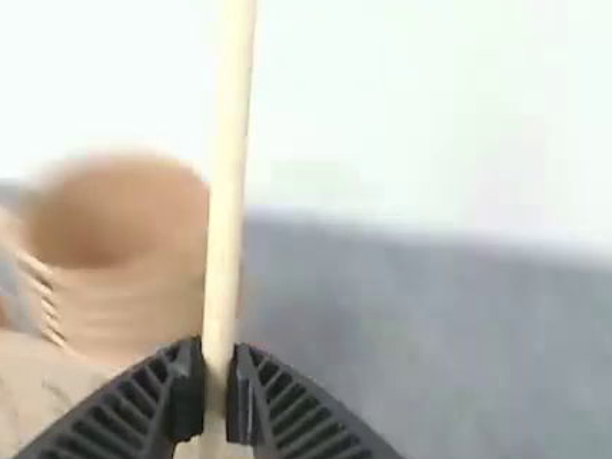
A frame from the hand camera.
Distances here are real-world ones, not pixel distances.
range the point at (308, 216) to the point at (180, 172): 262 millimeters
the point at (308, 216) distance to camera: 515 millimeters
distance from camera to the point at (296, 39): 442 millimeters
more distant: the point at (536, 362) or the point at (180, 172): the point at (536, 362)
depth to the point at (356, 361): 423 millimeters
depth at the point at (599, 302): 479 millimeters
lens-to-point at (165, 60) distance: 462 millimeters
